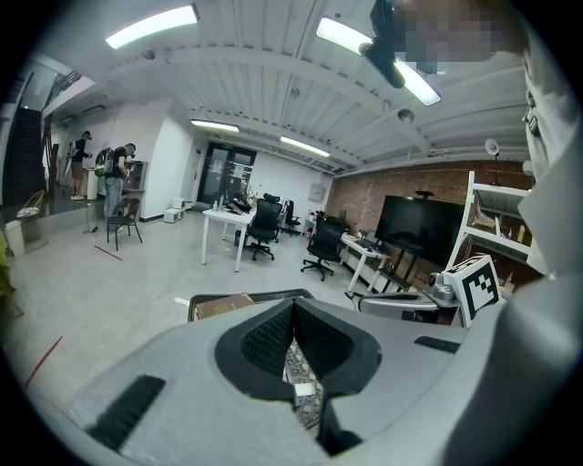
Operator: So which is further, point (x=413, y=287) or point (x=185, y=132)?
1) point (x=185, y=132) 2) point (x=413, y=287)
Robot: 1)
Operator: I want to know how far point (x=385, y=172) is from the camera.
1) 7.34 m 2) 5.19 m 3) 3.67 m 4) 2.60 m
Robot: 4)
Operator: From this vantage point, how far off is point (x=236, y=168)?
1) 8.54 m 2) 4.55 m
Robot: 2)
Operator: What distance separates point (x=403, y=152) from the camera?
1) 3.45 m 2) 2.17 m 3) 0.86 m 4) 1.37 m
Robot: 2)
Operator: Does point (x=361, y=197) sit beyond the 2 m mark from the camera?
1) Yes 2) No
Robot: 1)
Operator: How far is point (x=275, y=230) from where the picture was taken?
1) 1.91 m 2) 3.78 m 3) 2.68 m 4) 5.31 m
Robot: 3)
